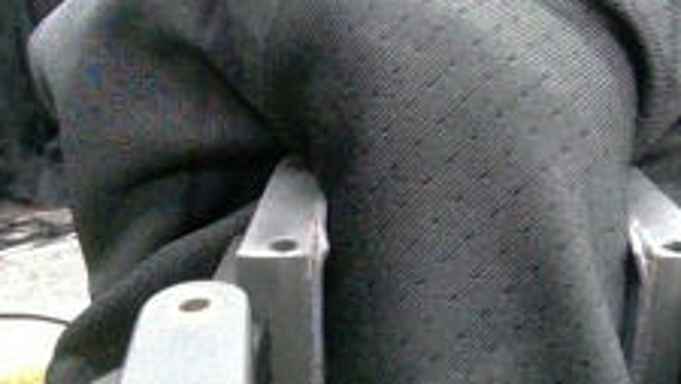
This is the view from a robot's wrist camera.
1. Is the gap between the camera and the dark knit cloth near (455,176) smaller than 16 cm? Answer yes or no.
yes
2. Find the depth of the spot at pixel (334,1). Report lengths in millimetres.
82
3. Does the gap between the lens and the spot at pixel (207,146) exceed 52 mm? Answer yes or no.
yes
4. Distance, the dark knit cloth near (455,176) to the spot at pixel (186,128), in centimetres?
4.8
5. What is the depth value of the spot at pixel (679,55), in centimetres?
8.5
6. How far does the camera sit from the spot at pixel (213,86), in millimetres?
104
